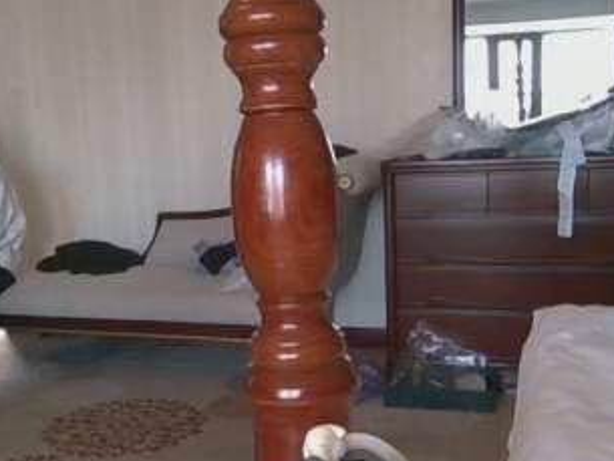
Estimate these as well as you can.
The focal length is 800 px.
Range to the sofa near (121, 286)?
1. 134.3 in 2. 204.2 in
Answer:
1
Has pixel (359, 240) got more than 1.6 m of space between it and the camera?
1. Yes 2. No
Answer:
1
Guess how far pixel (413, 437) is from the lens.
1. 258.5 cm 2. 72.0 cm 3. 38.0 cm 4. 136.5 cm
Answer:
1
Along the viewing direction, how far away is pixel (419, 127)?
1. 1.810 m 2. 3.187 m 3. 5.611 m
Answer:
2
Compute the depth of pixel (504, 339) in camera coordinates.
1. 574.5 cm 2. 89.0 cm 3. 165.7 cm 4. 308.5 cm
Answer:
4
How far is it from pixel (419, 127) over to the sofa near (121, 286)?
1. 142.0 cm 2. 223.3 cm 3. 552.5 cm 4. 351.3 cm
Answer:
1
